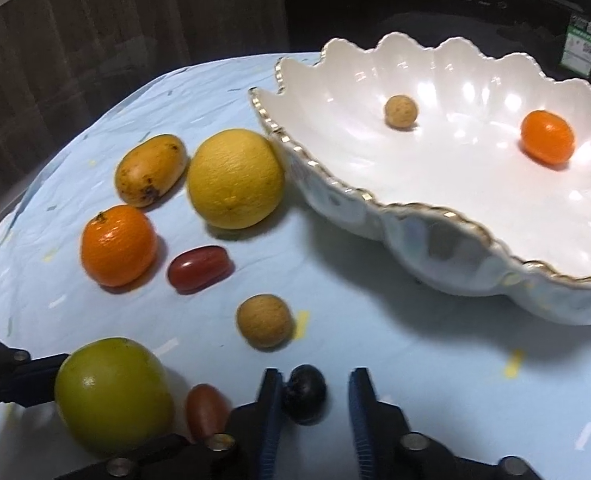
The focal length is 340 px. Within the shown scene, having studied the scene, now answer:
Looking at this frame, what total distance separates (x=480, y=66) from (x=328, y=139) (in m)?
0.176

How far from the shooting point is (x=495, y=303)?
135 millimetres

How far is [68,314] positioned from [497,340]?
0.741ft

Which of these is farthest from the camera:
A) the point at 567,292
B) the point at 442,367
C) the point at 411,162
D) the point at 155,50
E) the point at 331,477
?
the point at 155,50

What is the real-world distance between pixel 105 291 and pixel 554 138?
0.313m

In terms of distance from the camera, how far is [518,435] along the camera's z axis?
92 mm

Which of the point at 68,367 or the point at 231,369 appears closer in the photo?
the point at 68,367

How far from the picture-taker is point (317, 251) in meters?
0.171

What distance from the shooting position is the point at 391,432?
0.250 ft

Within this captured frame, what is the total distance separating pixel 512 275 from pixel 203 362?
123mm

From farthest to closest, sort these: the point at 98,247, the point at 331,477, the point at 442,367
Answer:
the point at 98,247
the point at 442,367
the point at 331,477

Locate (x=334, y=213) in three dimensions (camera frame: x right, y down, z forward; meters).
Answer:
(0.015, -0.011, 0.130)

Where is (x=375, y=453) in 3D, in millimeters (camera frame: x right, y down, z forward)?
(19, 52, 68)

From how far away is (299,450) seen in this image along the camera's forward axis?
104mm

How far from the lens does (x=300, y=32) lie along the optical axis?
62.2 centimetres

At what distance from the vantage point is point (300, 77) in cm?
20.9

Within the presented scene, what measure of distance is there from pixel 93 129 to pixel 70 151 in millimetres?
41

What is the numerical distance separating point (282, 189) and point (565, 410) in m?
0.175

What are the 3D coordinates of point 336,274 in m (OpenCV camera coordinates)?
(0.019, 0.016, 0.160)

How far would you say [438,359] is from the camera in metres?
0.122

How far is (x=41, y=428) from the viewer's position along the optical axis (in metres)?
0.112

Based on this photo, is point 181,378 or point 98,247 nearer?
point 181,378
